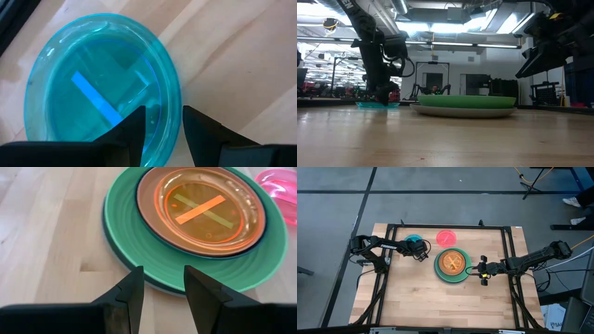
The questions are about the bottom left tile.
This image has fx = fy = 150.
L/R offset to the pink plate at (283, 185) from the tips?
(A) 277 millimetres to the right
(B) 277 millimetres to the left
A

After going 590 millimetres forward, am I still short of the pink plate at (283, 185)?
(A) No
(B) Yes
A

